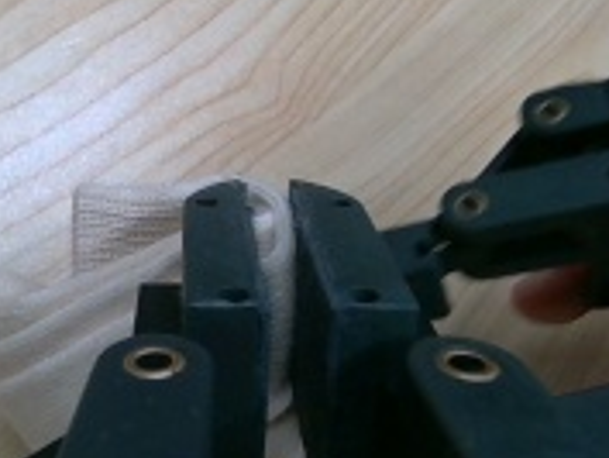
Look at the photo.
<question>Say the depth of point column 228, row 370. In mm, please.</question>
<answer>~76 mm</answer>
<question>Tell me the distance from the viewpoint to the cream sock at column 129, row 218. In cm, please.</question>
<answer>~11.5 cm</answer>
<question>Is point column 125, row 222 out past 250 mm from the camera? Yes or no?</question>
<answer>No</answer>
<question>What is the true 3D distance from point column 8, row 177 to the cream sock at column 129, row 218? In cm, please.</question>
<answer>~4.6 cm</answer>
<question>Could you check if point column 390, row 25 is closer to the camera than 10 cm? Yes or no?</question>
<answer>No</answer>
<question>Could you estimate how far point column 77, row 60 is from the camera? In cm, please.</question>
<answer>~16.8 cm</answer>
